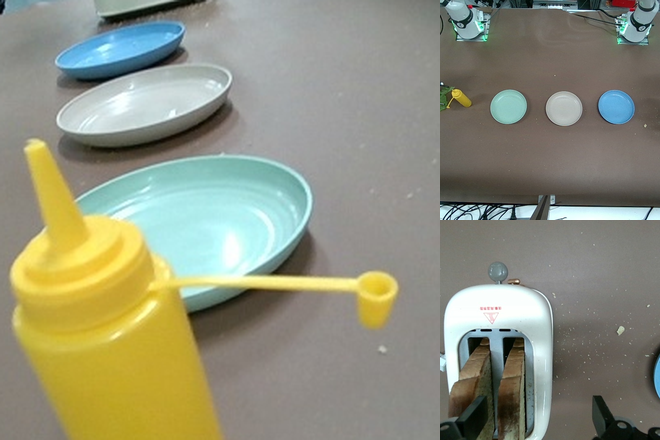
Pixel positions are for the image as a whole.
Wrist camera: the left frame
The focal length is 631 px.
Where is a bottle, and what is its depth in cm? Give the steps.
Pixel: (130, 426)
Edge pixels: (54, 408), (194, 337)
Size in pixels = √((194 − 54)² + (408 − 337)²) = 157 px
Real size ≈ 4.5 cm
Distance from the camera = focal length × real size ÷ size in pixels = 631 × 4.5 ÷ 157 = 18.1 cm
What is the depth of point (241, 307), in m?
0.384
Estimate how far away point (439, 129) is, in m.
0.528
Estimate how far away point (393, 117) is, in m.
0.567
